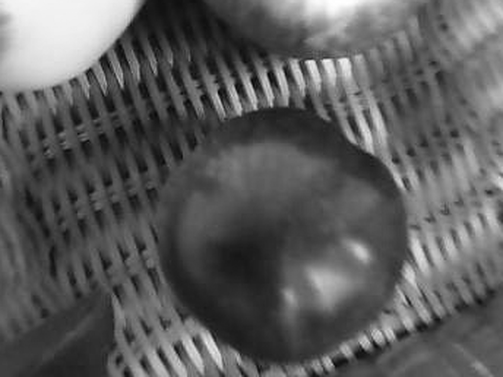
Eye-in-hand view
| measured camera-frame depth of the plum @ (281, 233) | 13.8 cm |
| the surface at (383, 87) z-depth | 20.5 cm |
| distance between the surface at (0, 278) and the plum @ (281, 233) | 8.4 cm |
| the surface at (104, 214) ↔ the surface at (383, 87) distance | 9.3 cm |
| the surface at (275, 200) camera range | 13.9 cm |
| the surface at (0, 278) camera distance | 18.2 cm |
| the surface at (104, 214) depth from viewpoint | 20.2 cm |
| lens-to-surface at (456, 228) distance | 20.1 cm |
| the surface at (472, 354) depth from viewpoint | 18.2 cm |
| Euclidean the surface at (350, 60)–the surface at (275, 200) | 8.3 cm |
